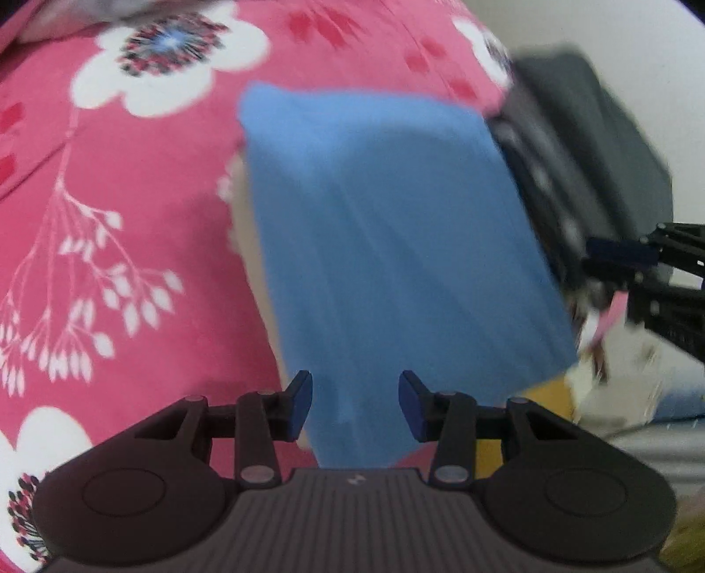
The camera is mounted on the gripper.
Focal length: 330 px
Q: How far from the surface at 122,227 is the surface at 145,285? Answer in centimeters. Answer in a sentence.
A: Measured point to point, the surface at 145,285 and the surface at 122,227 are 5.7 cm apart.
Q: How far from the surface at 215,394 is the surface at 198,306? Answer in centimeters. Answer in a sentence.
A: Measured point to point, the surface at 198,306 and the surface at 215,394 are 6.8 cm apart.
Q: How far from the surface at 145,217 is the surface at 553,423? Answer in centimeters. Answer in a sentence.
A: Measured point to point, the surface at 553,423 and the surface at 145,217 are 29.6 cm apart.
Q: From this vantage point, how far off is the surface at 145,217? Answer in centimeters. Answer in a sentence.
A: The distance between the lens and the surface at 145,217 is 22.7 cm.
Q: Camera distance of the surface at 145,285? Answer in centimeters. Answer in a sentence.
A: Relative to the camera, the surface at 145,285 sits at a depth of 22.0 cm.
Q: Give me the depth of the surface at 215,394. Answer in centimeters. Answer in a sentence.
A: The camera's distance to the surface at 215,394 comes out to 22.4 cm.
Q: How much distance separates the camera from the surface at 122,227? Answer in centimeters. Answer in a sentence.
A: The surface at 122,227 appears at a camera distance of 21.8 cm.
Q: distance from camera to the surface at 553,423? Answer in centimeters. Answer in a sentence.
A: Judging by eye, the surface at 553,423 is 7.7 cm from the camera.
